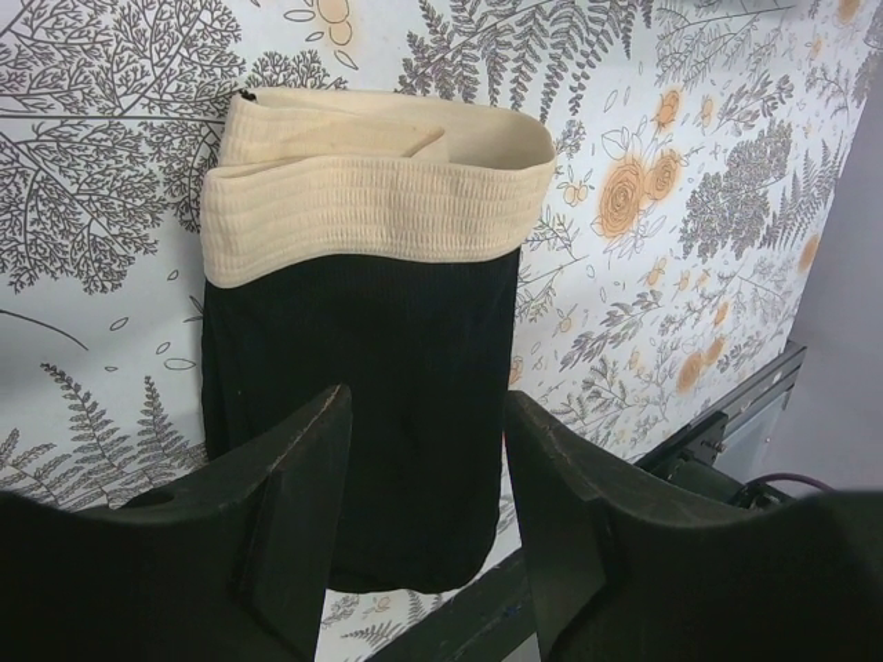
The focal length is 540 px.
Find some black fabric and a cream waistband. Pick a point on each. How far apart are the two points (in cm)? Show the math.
Black fabric: pixel (415, 334), depth ≈ 22.7 cm
Cream waistband: pixel (326, 171), depth ≈ 16.2 cm
Offset in the image plane ≈ 5.5 cm
Depth offset = 22.7 - 16.2 = 6.5 cm
Straight-line distance = √(offset in the image plane² + depth offset²) = √(5.5² + 6.5²) = 8.5 cm
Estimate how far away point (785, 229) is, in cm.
48.0
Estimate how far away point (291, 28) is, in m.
0.163
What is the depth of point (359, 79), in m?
0.182
